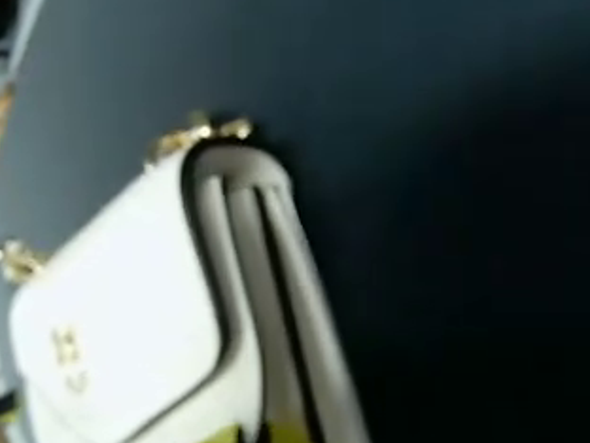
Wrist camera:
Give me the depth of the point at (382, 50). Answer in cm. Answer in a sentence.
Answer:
The camera is separated from the point at (382, 50) by 9.9 cm.
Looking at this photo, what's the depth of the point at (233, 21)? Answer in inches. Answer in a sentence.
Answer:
The point at (233, 21) has a depth from the camera of 5.2 in.
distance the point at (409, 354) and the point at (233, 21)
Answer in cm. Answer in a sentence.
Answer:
The Euclidean distance from the point at (409, 354) to the point at (233, 21) measures 12.3 cm.
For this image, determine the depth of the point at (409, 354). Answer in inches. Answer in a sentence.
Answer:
The distance between the lens and the point at (409, 354) is 3.9 in.
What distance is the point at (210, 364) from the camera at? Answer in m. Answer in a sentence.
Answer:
From the viewpoint of this photo, the point at (210, 364) is 0.100 m away.
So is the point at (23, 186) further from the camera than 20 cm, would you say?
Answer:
yes
